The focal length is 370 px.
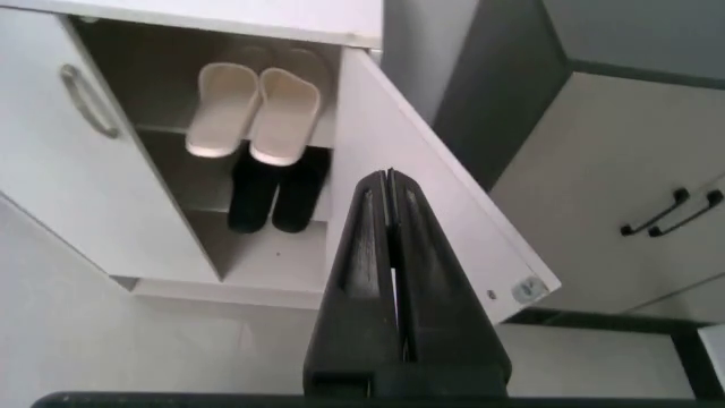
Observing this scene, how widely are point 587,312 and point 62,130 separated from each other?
1.16 metres

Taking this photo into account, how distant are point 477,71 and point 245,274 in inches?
28.44

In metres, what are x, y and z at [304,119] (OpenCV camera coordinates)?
(-0.087, -0.130, 0.586)

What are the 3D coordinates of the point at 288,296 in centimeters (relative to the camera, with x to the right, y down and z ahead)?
(-20.6, 26.9, 107.2)

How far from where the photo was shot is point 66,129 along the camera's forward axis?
469 millimetres

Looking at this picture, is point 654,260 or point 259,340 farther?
point 259,340

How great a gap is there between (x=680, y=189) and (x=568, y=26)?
1.090 feet

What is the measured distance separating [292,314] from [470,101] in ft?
2.50

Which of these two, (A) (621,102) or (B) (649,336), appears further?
(B) (649,336)

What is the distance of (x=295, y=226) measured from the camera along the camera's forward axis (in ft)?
2.52

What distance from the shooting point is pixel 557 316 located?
3.430ft

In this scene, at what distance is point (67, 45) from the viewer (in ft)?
1.21

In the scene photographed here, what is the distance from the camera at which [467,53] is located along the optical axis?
2.200 ft

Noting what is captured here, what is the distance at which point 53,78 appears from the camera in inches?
15.84

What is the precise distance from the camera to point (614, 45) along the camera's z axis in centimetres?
39.5

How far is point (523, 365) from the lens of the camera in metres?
1.05

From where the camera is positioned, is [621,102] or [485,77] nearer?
[621,102]
